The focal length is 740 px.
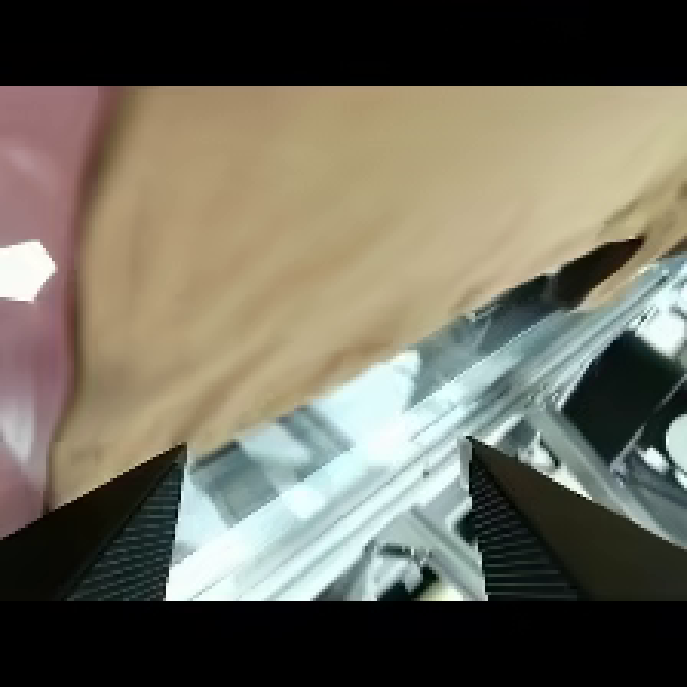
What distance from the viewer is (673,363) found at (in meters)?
0.695

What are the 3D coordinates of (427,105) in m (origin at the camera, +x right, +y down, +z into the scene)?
(0.030, -0.070, 0.207)

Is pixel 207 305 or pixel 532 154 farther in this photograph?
pixel 532 154

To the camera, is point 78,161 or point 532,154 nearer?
point 78,161

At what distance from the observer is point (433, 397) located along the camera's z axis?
422mm

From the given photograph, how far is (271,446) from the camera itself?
308mm

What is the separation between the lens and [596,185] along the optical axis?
36.9 centimetres

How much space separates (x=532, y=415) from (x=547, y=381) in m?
0.038

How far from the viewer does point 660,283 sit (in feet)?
2.537

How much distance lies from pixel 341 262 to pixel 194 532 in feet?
0.430

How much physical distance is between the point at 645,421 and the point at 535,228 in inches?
16.23

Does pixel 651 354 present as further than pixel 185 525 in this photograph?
Yes

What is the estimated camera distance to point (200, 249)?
0.176 m

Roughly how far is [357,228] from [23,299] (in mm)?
108

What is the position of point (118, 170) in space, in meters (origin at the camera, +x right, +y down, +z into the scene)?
(-0.039, -0.036, 0.142)

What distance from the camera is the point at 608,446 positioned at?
0.712 meters

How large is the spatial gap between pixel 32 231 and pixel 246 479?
0.184 m

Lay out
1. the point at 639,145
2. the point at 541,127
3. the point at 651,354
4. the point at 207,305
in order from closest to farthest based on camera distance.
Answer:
the point at 207,305
the point at 541,127
the point at 639,145
the point at 651,354

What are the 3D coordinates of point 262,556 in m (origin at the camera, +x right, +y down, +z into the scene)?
(-0.031, 0.106, 0.387)

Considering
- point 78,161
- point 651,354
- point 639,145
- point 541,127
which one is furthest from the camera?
point 651,354

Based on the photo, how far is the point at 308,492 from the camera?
0.362 meters

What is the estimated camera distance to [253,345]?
0.226 metres

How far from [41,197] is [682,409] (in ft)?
2.251
